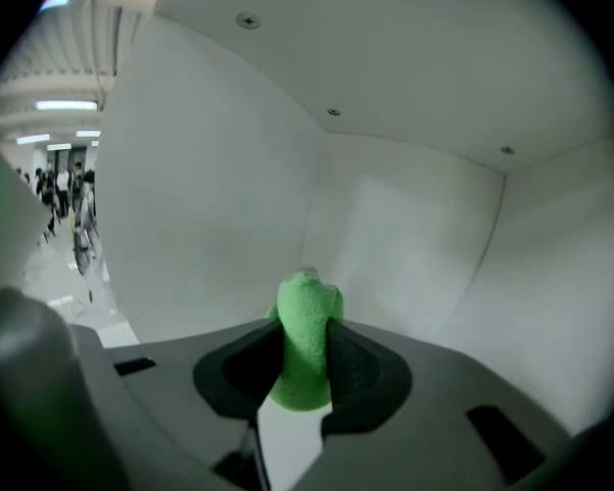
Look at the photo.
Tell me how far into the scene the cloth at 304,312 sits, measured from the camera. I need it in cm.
9.6 centimetres
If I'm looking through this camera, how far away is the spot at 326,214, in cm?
23.2 centimetres
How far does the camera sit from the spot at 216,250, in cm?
13.1 centimetres
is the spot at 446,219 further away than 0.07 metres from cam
yep
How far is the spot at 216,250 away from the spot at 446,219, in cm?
25.9 centimetres
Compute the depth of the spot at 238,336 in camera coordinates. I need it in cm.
7.0 centimetres
